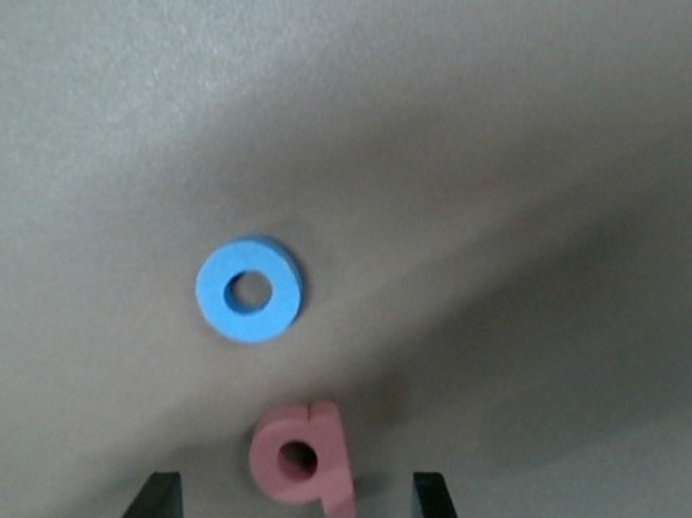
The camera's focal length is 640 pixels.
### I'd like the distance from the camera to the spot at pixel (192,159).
Close to 14.8 cm.

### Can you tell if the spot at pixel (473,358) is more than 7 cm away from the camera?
yes

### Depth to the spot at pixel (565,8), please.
Around 14.1 cm.

